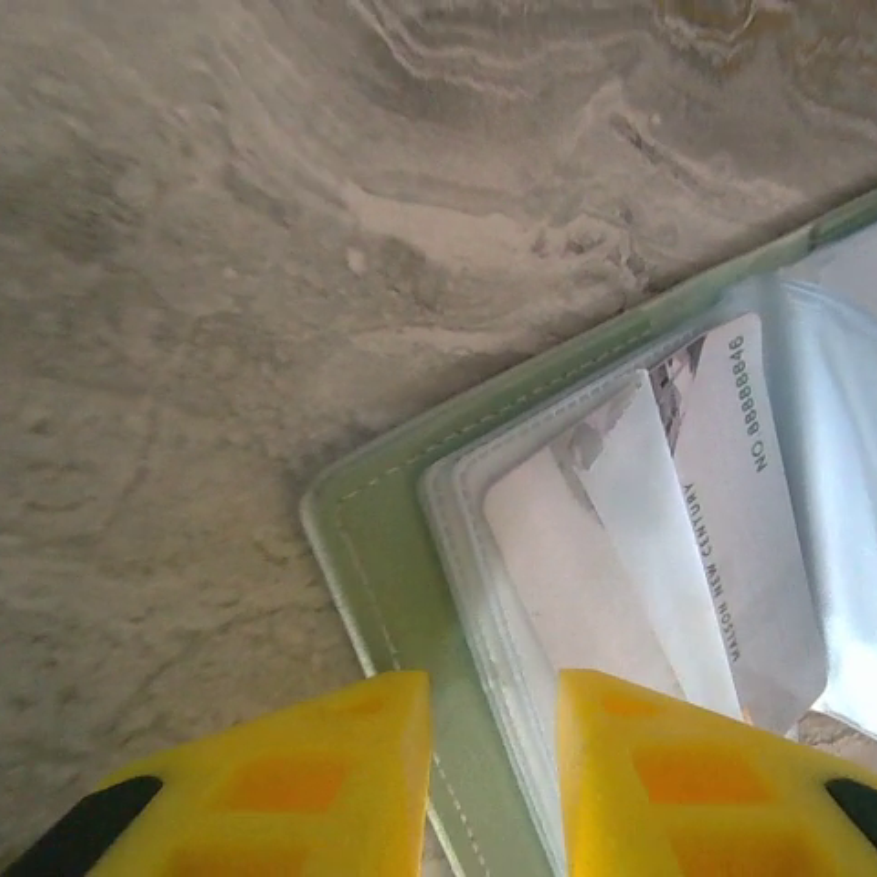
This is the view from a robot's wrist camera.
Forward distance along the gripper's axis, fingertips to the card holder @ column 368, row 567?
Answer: 0.8 centimeters
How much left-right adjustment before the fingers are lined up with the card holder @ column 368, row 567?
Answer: Left 1.6 centimeters
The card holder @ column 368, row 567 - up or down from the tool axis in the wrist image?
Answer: Up
